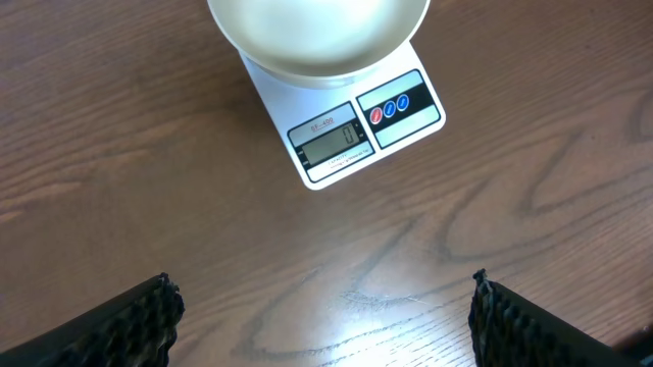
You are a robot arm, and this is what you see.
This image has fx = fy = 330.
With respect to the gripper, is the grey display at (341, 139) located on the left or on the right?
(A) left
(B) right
(B)
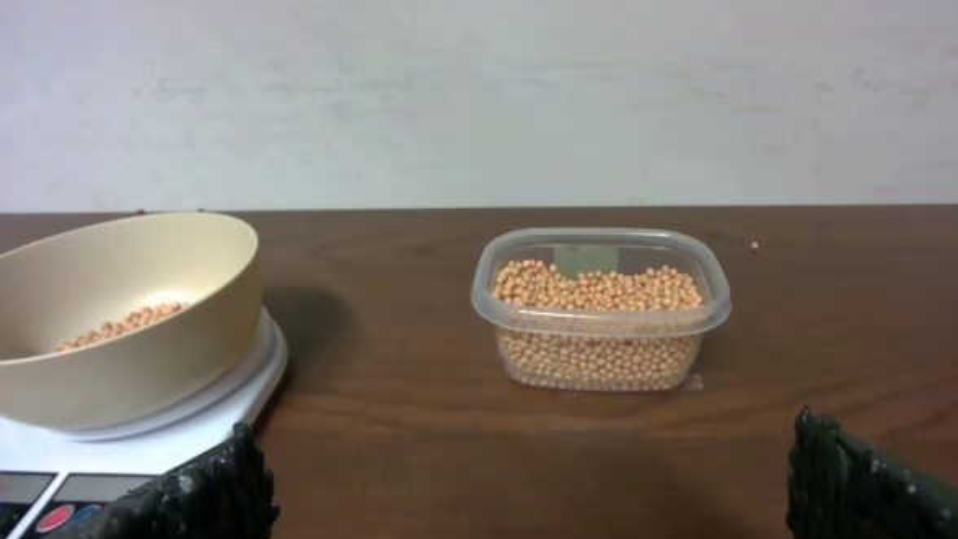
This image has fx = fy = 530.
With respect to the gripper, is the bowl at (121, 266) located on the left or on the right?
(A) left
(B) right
(A)
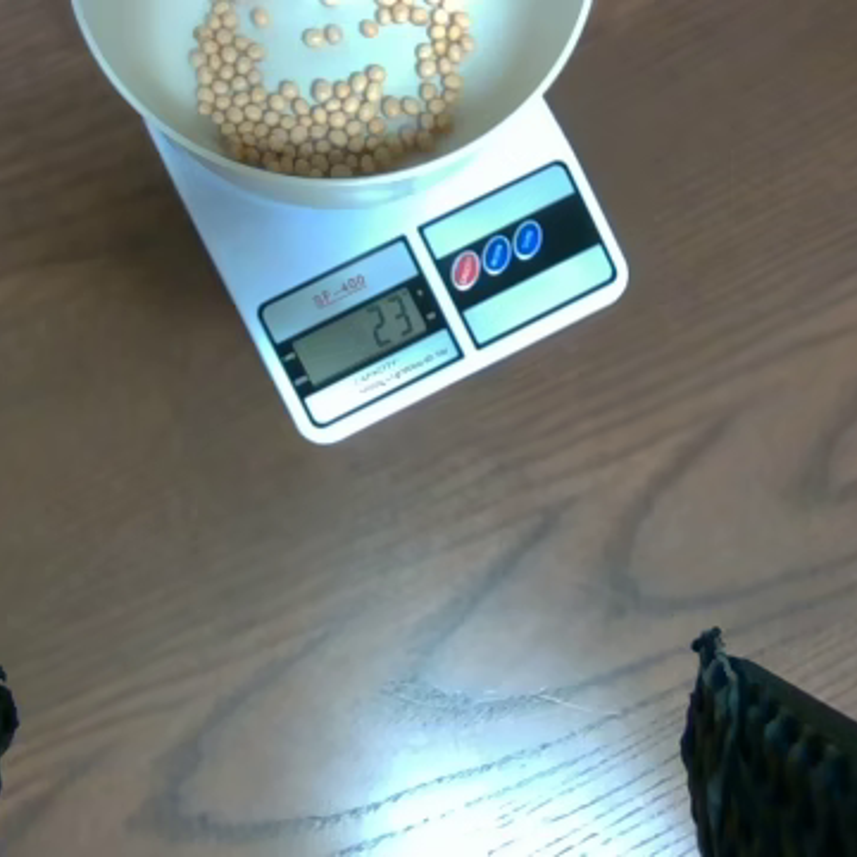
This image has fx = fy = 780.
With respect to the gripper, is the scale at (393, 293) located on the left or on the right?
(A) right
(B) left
(A)
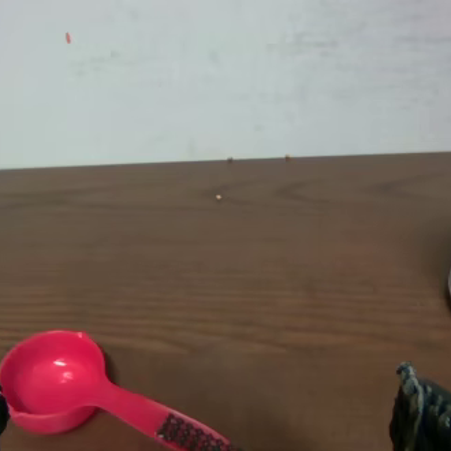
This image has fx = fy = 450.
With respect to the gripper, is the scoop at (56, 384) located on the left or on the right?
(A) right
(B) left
(B)
